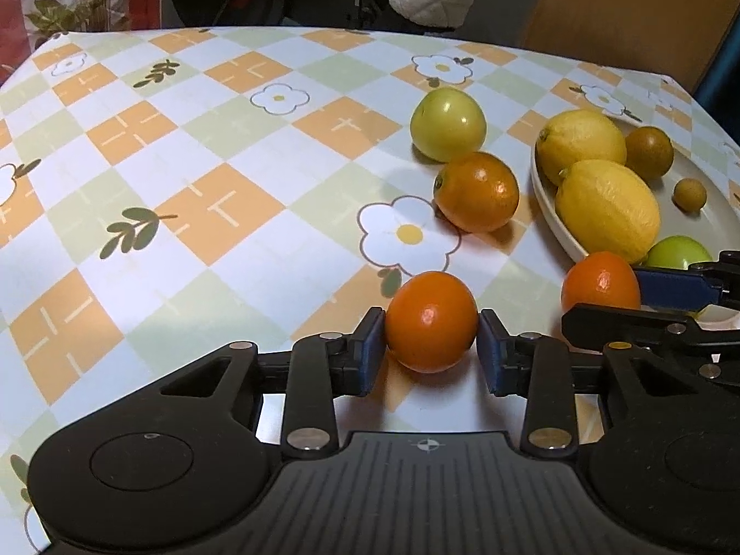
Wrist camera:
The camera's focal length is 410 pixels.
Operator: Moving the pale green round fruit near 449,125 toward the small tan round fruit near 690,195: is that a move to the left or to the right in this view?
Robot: right
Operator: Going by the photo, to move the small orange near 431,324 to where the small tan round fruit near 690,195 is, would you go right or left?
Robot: right
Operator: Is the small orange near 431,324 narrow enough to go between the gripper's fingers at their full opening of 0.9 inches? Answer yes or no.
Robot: no
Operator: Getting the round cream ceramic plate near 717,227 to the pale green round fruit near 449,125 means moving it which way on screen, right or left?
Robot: left
